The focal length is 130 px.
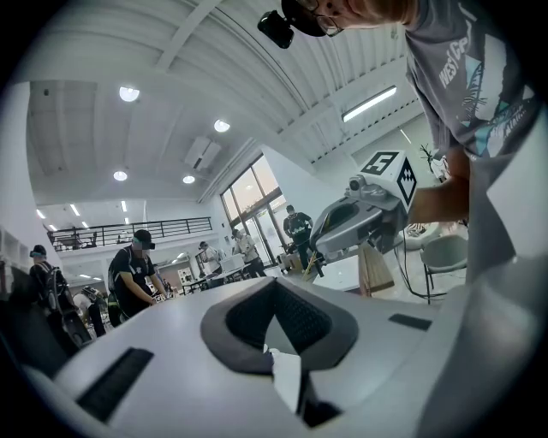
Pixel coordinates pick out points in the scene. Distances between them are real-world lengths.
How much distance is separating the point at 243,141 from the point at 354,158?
3.678 metres

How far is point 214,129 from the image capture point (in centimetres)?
376.3

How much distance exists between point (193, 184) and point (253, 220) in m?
3.826

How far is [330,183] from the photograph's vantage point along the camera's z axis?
133.43 inches

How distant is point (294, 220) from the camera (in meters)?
2.984

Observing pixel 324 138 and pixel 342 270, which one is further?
pixel 324 138

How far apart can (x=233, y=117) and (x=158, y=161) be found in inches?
190.75

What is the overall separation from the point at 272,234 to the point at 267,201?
131.4cm

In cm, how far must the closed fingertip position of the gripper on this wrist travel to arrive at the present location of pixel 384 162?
20.5

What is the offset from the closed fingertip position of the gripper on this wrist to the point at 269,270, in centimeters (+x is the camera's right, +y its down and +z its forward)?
(-22.0, 193.9, 450.5)

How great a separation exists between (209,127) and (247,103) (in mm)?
3491

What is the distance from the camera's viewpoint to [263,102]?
4.230 feet

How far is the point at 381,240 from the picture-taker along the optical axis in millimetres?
158

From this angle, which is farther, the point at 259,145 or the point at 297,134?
the point at 259,145

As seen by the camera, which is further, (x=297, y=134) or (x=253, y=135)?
(x=297, y=134)

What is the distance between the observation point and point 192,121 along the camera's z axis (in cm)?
306.5

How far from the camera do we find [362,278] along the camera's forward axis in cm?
87.7

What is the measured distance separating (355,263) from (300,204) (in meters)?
2.975

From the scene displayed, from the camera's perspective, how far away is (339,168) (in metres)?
3.211

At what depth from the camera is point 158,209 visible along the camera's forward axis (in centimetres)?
452.3

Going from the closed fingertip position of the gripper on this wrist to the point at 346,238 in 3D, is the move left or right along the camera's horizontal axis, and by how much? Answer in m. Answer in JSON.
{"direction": "right", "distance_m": 0.083}

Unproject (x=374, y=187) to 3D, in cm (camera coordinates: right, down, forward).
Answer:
(14.0, -4.2, 15.4)

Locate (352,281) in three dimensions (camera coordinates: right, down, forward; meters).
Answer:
(0.564, 0.465, 0.807)

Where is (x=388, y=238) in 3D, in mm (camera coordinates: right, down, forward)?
(165, 30, 152)

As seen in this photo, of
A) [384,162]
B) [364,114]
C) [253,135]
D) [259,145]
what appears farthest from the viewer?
[259,145]

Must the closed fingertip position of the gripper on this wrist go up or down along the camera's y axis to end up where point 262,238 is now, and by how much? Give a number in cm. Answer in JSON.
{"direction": "down", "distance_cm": 80.0}

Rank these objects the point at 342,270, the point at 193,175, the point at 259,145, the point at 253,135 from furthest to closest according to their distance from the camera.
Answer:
the point at 193,175
the point at 259,145
the point at 253,135
the point at 342,270
